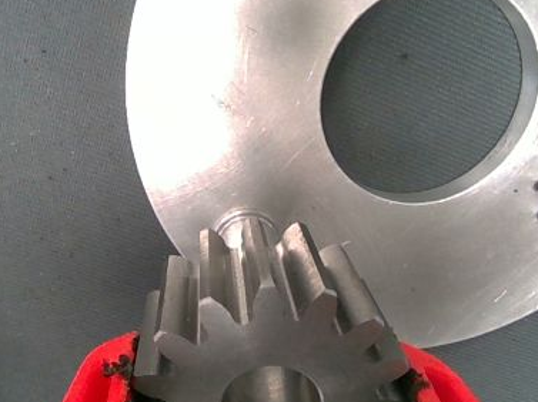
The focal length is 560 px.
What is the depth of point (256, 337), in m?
0.08
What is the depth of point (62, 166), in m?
0.14
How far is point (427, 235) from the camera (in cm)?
14.2
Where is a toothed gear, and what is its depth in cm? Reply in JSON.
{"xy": [271, 357], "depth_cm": 8.0}
